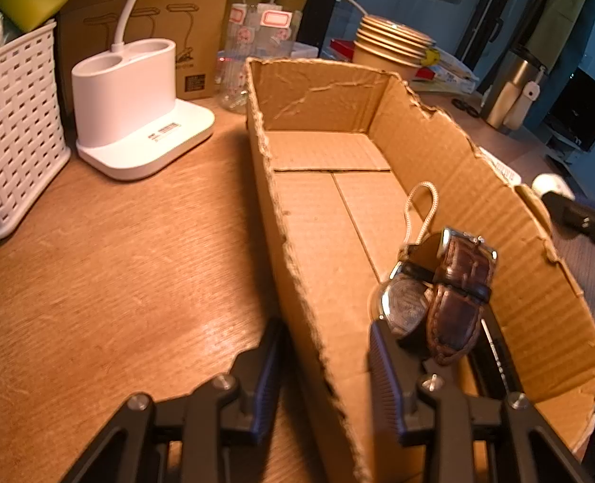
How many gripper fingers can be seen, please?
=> There are two gripper fingers in view.
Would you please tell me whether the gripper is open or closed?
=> It is open.
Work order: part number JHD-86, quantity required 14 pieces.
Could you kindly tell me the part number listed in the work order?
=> The part number listed is JHD-86.
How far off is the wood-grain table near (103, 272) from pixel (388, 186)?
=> 200 mm.
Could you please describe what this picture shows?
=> A black gripper is positioned over the near side of an open cardboard box holding a watch with a brown strap, on a wooden table with a white basket, a white two-holed object and other items around it.
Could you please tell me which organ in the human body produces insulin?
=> The pancreas.
